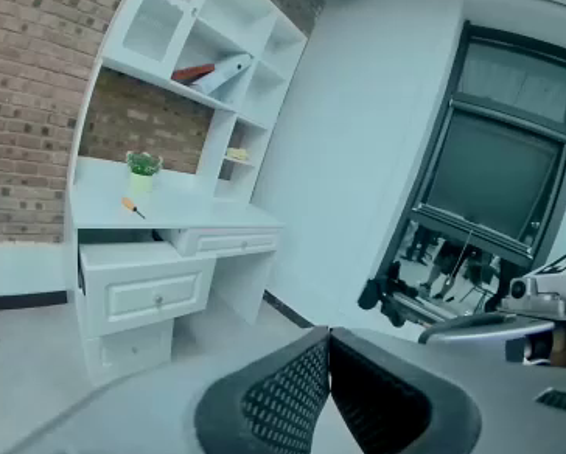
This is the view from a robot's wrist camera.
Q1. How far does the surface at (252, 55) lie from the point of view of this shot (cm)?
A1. 112.0 cm

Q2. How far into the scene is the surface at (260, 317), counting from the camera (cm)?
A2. 169.8 cm

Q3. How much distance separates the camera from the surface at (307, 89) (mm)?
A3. 1594 mm

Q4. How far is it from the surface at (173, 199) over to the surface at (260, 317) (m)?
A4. 1.048 m

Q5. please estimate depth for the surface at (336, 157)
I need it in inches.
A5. 58.0 in

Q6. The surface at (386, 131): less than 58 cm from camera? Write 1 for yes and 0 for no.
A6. 0

